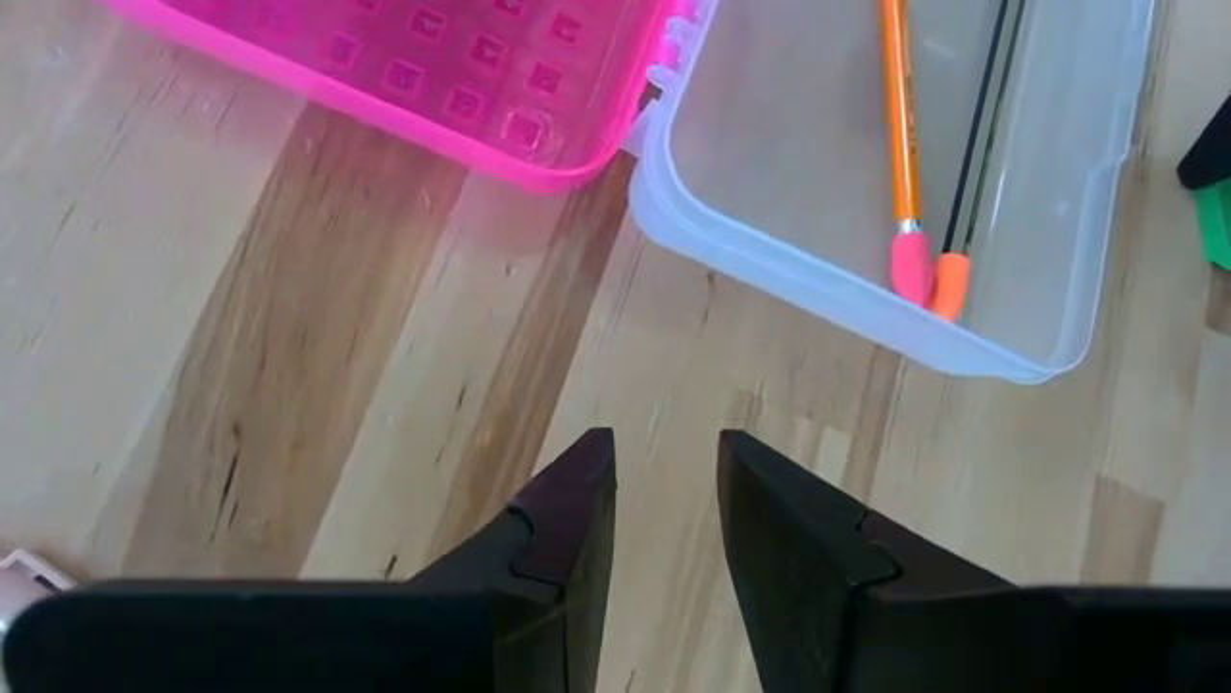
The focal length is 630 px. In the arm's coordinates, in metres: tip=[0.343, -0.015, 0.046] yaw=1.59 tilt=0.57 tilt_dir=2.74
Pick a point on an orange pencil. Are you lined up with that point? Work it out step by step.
Orange pencil: pixel (912, 272)
Where the gripper would land: (603, 461)
Gap right in the image: about 0.095 m
Gap up in the image: about 0.056 m
Image right, in the arm's axes = (cos(yaw), sin(yaw)) = (cos(1.59), sin(1.59)) = (-0.019, 1.000)
Image up, in the arm's axes = (-sin(yaw), cos(yaw)) = (-1.000, -0.019)
Move = gap right * image right + gap up * image up = 0.095 * (-0.019, 1.000) + 0.056 * (-1.000, -0.019) = (-0.058, 0.094) m
Goal = tip + move = (0.343, -0.015) + (-0.058, 0.094) = (0.285, 0.079) m
Distance to move = sqrt((-0.058)^2 + 0.094^2) = 0.110 m
Lined up (within 0.02 m)? 0.110 >= 0.02, so no
